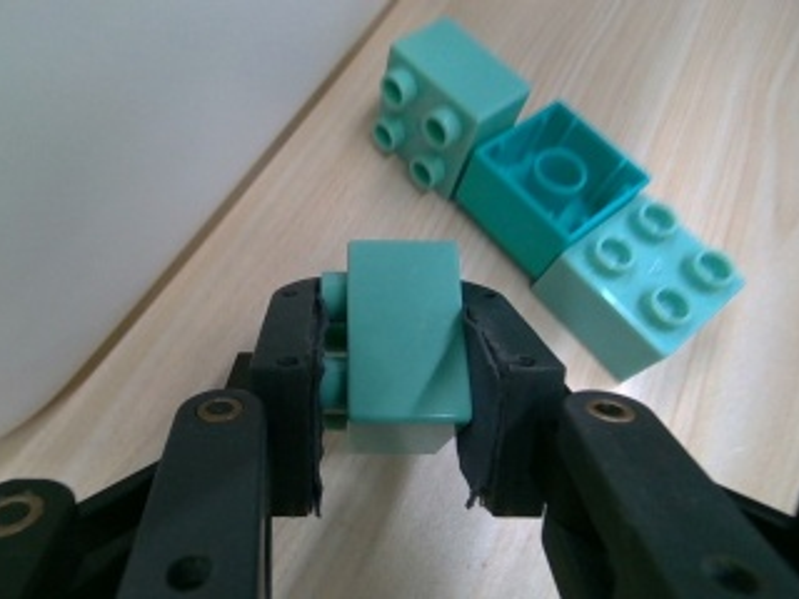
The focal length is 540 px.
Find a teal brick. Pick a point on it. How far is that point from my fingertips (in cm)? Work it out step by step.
Where the fingertips would meet: pixel (385, 335), depth ≈ 11.4 cm
Teal brick: pixel (637, 283), depth ≈ 12.2 cm
Ahead = object depth - fingertip depth = 12.2 - 11.4 = 0.8 cm
Right of the fingertips ≈ 5.8 cm
Down from the fingertips ≈ -1.1 cm
Distance = √(ahead² + right² + down²) = √(0.8² + 5.8² + (-1.1)²) = 6.0 cm
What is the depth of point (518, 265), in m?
0.144
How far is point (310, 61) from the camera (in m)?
0.136
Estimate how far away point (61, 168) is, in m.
0.080
